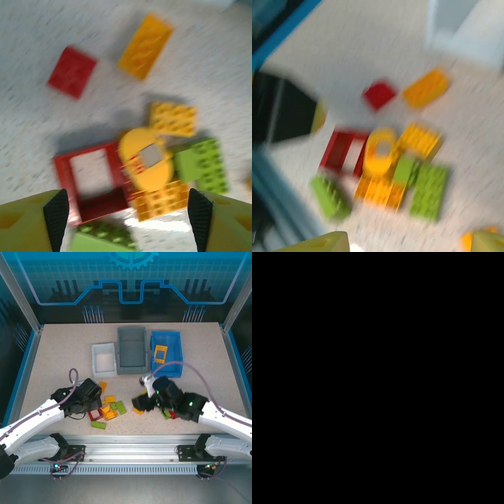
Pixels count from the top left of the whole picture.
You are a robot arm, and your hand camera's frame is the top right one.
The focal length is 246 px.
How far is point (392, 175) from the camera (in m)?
0.30
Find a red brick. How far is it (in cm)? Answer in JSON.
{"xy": [379, 93], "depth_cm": 36.5}
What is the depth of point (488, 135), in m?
0.30
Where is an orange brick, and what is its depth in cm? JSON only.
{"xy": [425, 88], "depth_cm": 33.6}
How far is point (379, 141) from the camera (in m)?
0.31
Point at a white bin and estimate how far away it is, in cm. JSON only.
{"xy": [480, 31], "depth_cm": 36.7}
